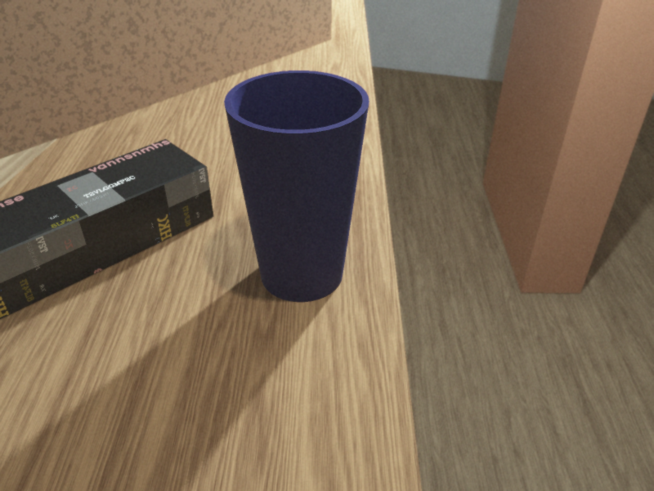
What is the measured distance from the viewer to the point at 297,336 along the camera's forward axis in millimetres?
299

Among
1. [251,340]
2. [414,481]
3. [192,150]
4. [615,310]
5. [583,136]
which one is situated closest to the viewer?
[414,481]

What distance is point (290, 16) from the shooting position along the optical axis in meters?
0.569

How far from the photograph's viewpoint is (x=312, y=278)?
1.007 feet

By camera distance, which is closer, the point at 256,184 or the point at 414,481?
the point at 414,481

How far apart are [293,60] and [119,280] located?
325 millimetres

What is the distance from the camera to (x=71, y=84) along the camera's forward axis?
1.459ft

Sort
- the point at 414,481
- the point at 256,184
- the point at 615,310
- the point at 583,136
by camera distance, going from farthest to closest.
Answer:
1. the point at 615,310
2. the point at 583,136
3. the point at 256,184
4. the point at 414,481

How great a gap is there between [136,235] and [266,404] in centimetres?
13.4

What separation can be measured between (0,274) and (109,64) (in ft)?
0.734

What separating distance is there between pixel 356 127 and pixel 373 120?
0.229 m

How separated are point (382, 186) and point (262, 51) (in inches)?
9.14

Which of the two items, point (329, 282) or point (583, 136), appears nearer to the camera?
point (329, 282)

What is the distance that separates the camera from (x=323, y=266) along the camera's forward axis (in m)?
0.304

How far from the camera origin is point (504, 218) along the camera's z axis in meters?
1.853

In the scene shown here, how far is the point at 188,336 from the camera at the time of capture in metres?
0.299

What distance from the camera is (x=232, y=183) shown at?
1.339ft

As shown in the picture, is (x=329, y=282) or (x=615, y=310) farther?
(x=615, y=310)

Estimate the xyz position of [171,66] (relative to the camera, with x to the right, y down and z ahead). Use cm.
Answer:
(-12.9, -14.8, 49.9)

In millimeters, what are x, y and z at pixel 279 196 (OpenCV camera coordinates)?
(-21, -22, 270)

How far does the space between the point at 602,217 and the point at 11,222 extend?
58.63 inches

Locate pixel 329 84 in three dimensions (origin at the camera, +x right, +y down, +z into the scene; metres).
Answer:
(0.001, -0.078, 0.293)

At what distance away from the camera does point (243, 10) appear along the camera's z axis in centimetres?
52.6
